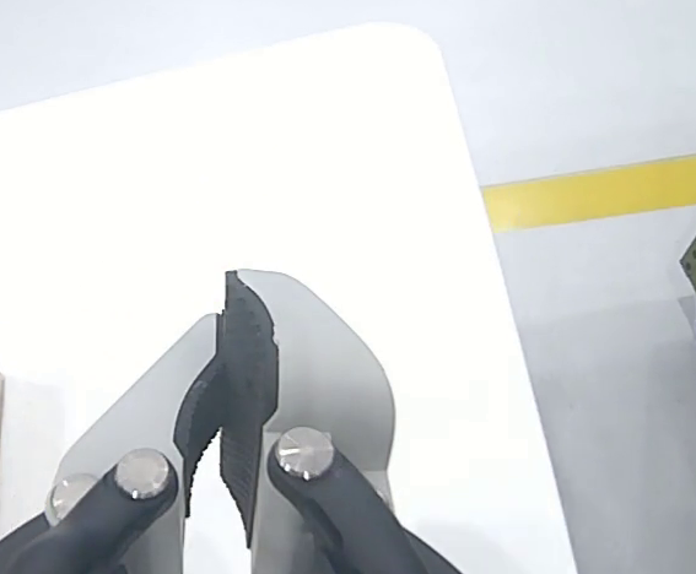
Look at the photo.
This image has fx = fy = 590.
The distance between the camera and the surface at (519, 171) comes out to 44.6 inches.
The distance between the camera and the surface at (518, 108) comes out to 47.6 inches.
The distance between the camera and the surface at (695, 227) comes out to 40.9 inches.
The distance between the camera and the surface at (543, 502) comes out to 10.1 inches.
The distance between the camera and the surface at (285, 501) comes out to 3.2 inches.
